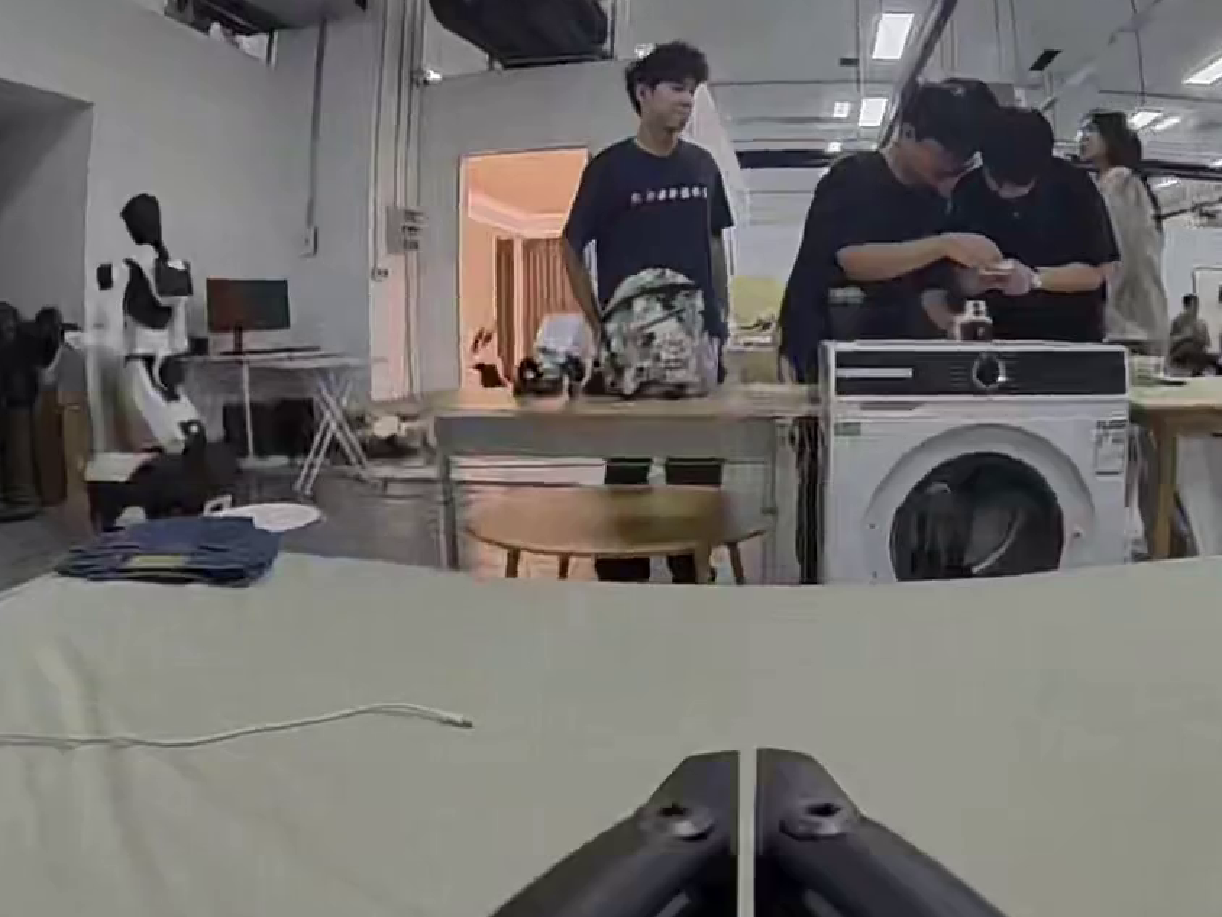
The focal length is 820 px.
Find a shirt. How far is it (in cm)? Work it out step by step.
Location: (647, 209)
Edge pixels: (564, 229), (712, 239)
Size in pixels = √((712 - 564)² + (239 - 229)²) = 148 px
True size ≈ 44.3 cm
Depth = focal length × true size / size in pixels = 820 × 44.3 / 148 = 245.4 cm
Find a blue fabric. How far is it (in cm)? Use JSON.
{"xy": [184, 549], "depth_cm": 89.1}
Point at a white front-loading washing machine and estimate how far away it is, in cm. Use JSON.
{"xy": [966, 457], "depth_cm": 149.7}
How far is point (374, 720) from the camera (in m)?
0.59
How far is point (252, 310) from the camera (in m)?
4.98
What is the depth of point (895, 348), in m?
1.49
